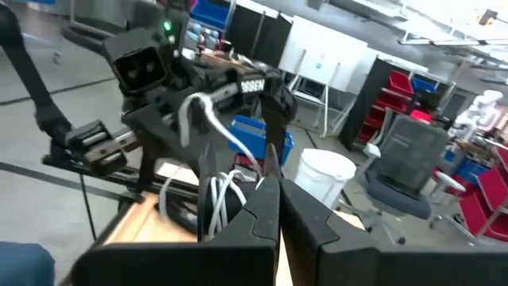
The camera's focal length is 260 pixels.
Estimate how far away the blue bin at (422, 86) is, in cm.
435.2
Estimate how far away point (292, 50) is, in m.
4.564
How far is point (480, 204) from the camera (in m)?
2.591
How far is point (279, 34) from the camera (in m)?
3.844
